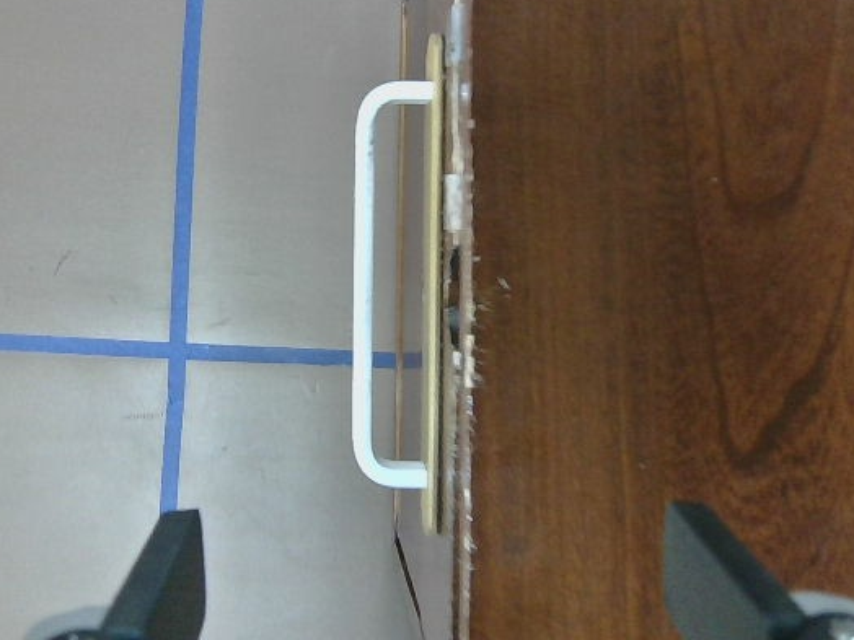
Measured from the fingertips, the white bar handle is 15.6 cm away.
